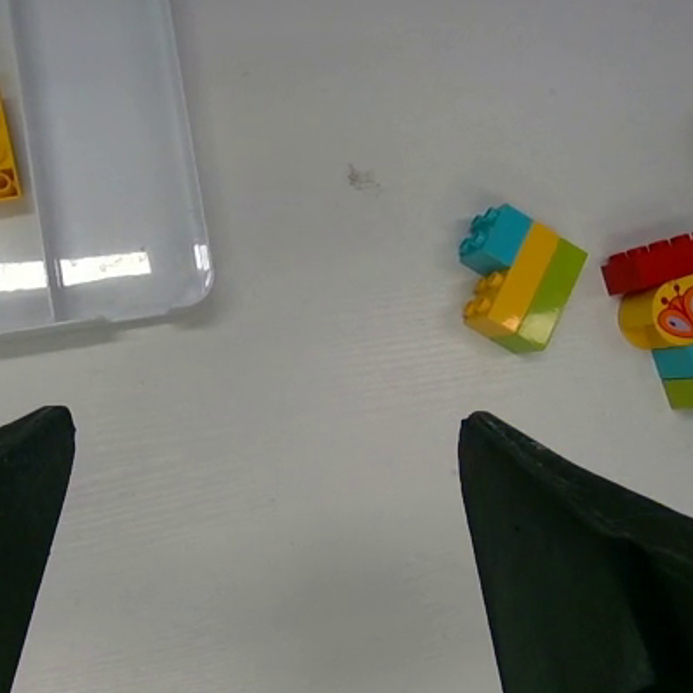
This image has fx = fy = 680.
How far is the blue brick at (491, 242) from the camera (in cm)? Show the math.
Real size: about 4.1 cm
Opposite edges: (476, 272), (511, 206)
Size in pixels = sqrt((511 - 476)^2 + (272 - 206)^2) = 75 px
Depth = focal length * real size / size in pixels = 680 * 4.1 / 75 = 37.2 cm
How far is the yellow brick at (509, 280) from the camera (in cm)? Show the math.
Real size: about 6.8 cm
Opposite edges: (484, 335), (537, 223)
Size in pixels = sqrt((537 - 484)^2 + (335 - 223)^2) = 124 px
Depth = focal length * real size / size in pixels = 680 * 6.8 / 124 = 37.3 cm
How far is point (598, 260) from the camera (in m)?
0.42
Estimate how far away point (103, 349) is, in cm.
36.1
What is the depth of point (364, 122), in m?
0.40
